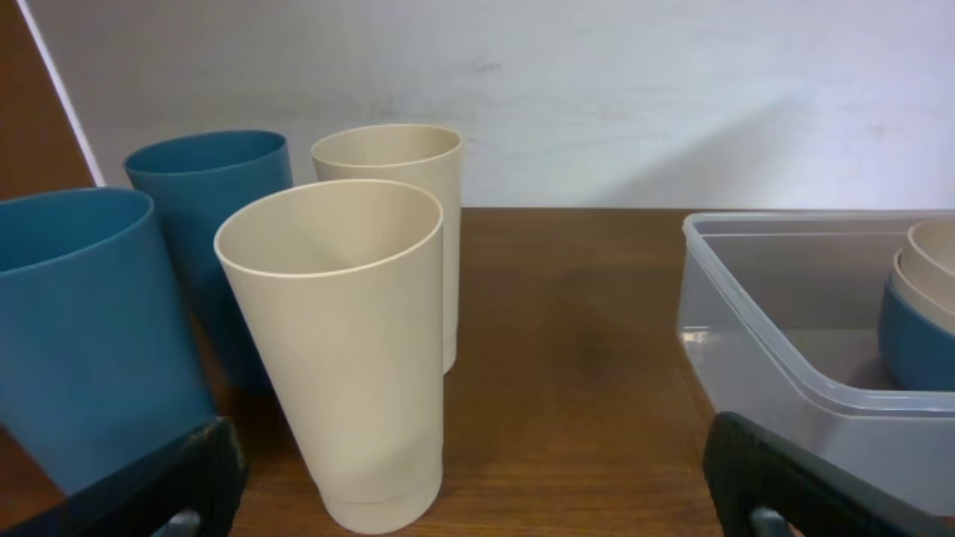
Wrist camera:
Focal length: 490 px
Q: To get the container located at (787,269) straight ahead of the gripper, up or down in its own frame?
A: down
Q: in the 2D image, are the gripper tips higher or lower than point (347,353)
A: lower
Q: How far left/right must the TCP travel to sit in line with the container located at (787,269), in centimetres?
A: right 23.7 cm
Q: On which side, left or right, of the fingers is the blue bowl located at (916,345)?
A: right
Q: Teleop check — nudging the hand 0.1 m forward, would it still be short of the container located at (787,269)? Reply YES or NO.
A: YES
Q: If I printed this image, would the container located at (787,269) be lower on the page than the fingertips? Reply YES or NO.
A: NO
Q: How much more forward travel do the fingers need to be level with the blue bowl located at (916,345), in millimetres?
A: 176 mm
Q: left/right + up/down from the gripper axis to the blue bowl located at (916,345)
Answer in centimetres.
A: right 27.1 cm / down 10.1 cm
